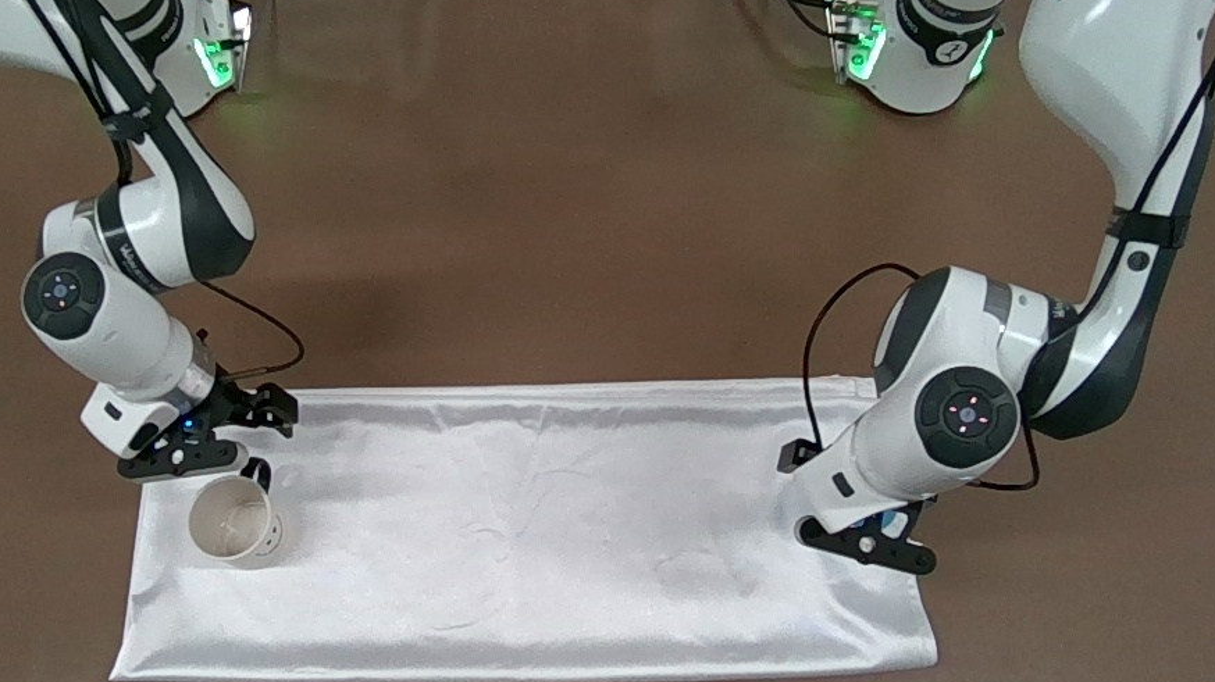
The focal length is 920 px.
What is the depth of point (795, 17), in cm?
131.7
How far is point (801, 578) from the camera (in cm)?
103.4
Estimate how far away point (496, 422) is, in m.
1.102
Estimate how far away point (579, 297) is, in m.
1.162
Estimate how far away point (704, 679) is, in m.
0.998
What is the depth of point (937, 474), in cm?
63.9
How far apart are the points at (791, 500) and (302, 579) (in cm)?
57.2
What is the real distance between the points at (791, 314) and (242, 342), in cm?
69.1
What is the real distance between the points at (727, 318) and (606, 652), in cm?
43.9
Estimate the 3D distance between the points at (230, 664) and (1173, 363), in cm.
117.5
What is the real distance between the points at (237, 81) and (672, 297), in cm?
68.7
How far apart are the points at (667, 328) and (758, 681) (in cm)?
43.1
